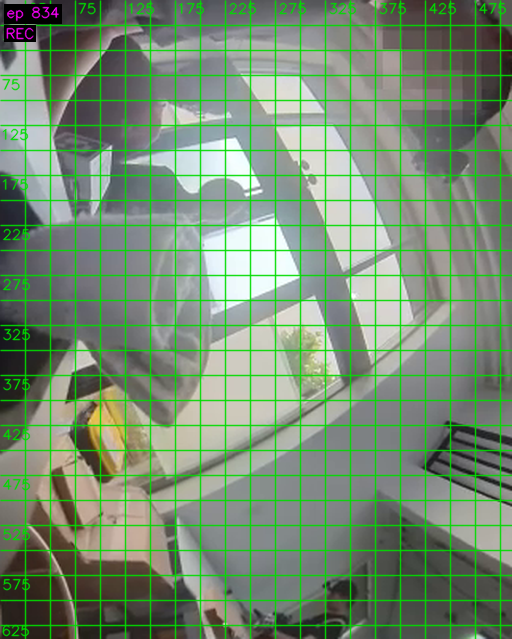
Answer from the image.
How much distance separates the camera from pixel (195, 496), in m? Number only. 1.47
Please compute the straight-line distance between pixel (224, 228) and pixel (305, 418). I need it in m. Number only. 1.74
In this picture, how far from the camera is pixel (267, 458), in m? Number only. 1.71
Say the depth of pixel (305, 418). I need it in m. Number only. 2.06
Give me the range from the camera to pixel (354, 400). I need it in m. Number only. 2.02
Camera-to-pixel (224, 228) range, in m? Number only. 1.92
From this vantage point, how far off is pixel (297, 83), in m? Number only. 2.50
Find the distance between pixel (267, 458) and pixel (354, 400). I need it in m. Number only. 0.86
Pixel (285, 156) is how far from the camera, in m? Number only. 2.18
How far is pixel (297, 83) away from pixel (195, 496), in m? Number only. 4.65
